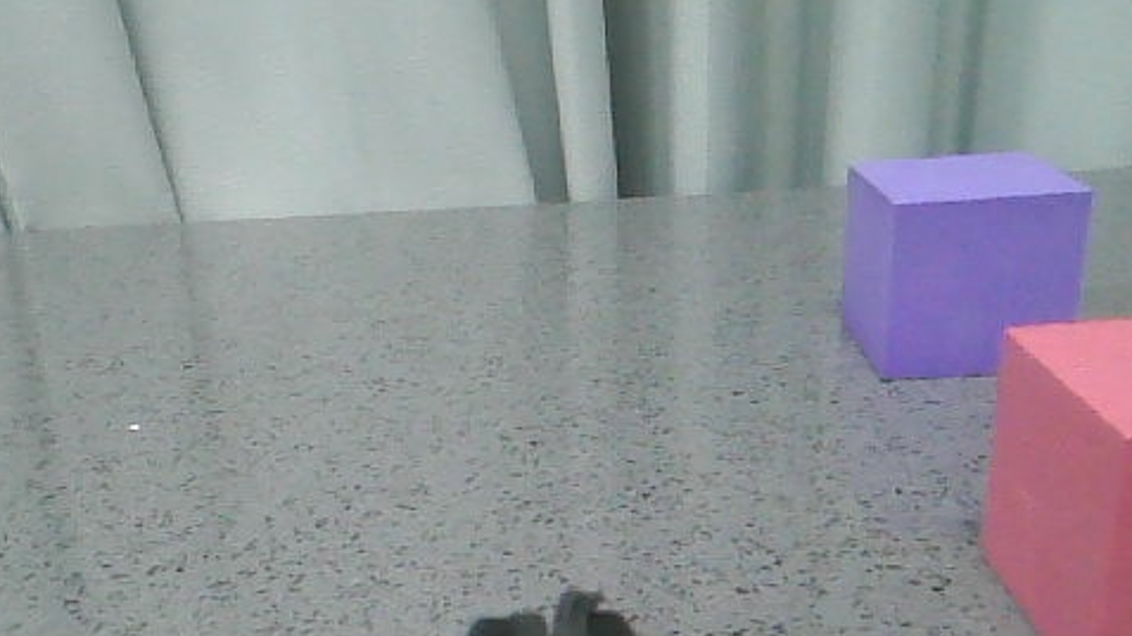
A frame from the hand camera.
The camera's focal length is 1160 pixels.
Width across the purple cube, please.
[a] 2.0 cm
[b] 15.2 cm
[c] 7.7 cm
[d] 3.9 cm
c
